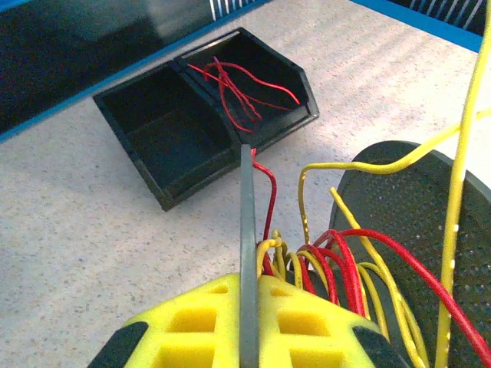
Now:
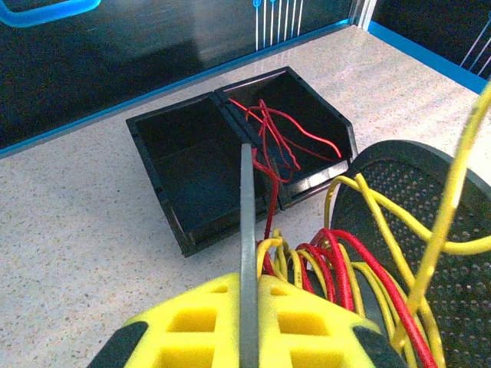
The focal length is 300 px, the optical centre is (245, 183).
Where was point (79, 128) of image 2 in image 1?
[51, 116]
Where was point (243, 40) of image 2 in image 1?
[199, 11]
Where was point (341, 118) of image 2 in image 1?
[293, 66]
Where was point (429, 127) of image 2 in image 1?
[383, 69]
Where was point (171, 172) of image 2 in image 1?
[145, 143]
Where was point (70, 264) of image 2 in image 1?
[62, 236]
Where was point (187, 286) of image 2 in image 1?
[172, 239]
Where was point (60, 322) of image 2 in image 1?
[60, 285]
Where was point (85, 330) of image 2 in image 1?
[84, 289]
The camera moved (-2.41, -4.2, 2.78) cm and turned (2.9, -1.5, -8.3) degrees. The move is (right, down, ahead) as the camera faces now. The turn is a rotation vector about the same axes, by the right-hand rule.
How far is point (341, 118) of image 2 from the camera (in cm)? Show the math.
In image 1: (293, 66)
Lens distortion: small
Corrected for the turn = (293, 66) rotated by (-2.9, 1.5, 8.3) degrees = (315, 91)
Shift in y = 91 - 118 = -27 px
Pixels from centre = 91 - 183 = -92 px
Depth = (focal length × move down - pixels from centre × move ahead) / shift = (300 × (-4.2) - (-92) × 2.78) / (-27) = (-1260 - (-255.76)) / (-27) = -1004.24 / (-27) = 37.2 cm
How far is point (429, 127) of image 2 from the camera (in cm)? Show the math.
In image 1: (383, 69)
Lens distortion: small
Corrected for the turn = (383, 69) rotated by (-2.9, 1.5, 8.3) degrees = (404, 106)
Shift in x = 404 - 429 = -25 px
Pixels from centre = 404 - 245 = 159 px
Depth = (focal length × move right - pixels from centre × move ahead) / shift = (300 × (-2.41) - 159 × 2.78) / (-25) = (-723 - 442.02) / (-25) = -1165.02 / (-25) = 46.6 cm
